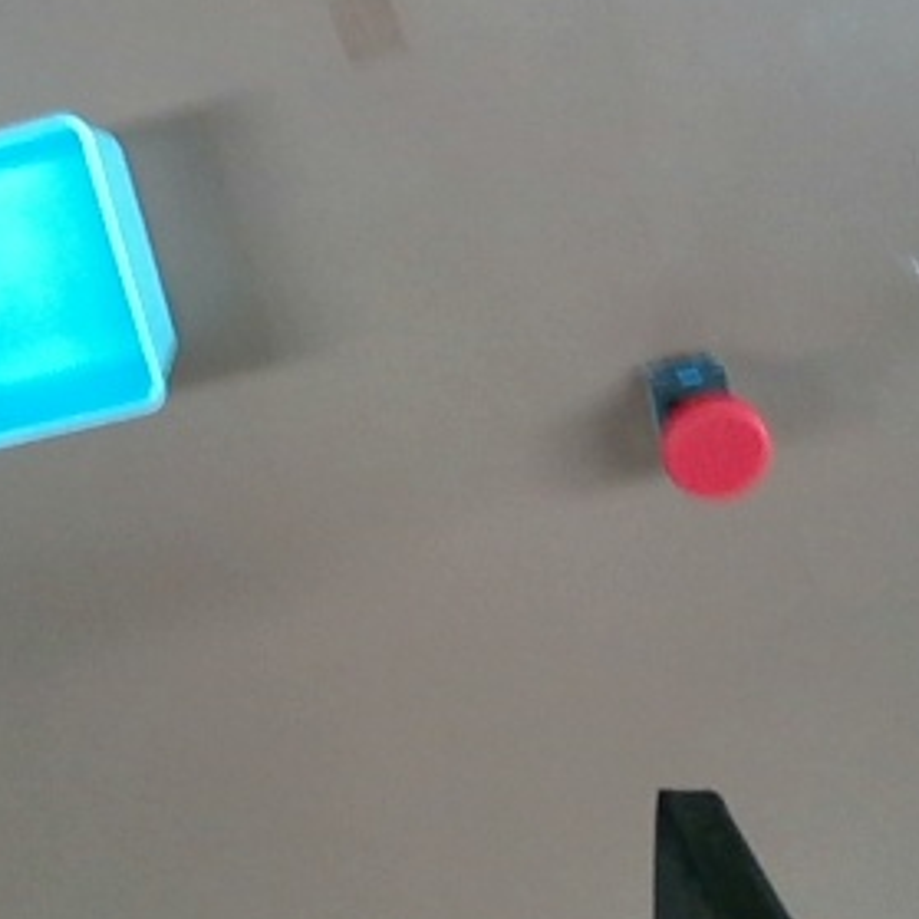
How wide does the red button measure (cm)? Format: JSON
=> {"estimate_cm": 3.9}
